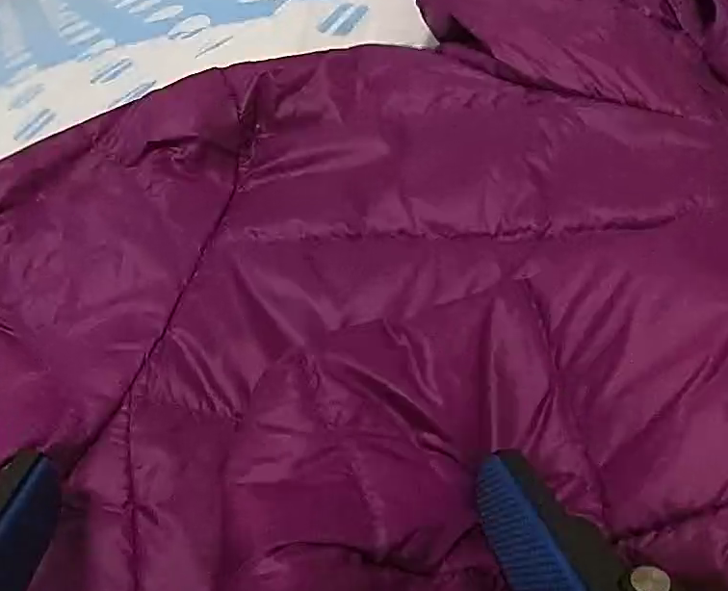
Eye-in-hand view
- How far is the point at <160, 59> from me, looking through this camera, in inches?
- 12.5 inches
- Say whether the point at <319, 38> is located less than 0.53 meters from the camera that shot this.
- yes
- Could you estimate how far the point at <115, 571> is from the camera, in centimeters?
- 10.4 centimeters
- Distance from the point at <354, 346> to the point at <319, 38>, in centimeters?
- 20.8 centimeters
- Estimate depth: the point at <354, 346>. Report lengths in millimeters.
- 135 millimeters
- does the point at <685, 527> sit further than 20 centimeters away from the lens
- no
